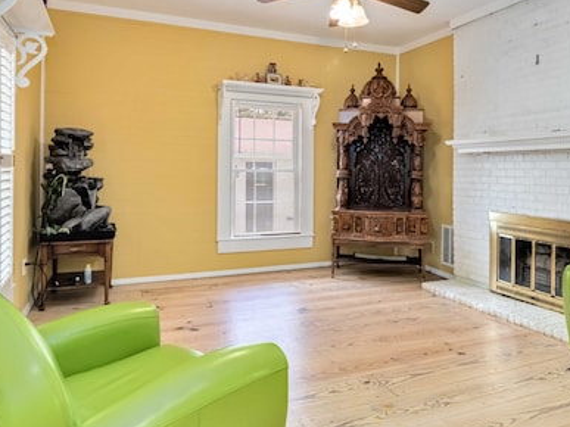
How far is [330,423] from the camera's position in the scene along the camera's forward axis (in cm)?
218

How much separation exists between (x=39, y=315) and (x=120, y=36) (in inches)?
106

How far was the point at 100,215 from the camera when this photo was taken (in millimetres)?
3996

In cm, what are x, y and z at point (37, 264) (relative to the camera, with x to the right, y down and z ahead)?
(-210, 42, 408)

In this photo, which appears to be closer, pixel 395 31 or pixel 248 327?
pixel 248 327

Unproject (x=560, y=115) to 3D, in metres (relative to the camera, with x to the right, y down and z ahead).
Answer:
(2.26, -0.80, 3.51)

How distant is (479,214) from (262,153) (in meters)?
2.46

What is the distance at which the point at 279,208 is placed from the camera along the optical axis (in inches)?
212

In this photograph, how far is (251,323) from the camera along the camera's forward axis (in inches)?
141

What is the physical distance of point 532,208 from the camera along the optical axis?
12.5 feet

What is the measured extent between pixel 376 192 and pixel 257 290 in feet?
5.96

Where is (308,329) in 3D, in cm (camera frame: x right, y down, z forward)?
(19, 86, 344)

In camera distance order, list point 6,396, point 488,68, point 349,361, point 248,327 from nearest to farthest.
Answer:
point 6,396, point 349,361, point 248,327, point 488,68

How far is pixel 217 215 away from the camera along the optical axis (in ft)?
16.5

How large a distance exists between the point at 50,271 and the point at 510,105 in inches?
177

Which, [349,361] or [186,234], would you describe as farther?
[186,234]

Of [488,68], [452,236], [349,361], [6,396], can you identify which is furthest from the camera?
[452,236]

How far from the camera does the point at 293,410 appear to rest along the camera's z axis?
2306 millimetres

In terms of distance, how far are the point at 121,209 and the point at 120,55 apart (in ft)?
5.05

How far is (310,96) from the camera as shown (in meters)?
5.25

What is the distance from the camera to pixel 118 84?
15.0 ft

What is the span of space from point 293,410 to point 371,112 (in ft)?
11.5

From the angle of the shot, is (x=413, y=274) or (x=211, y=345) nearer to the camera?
(x=211, y=345)
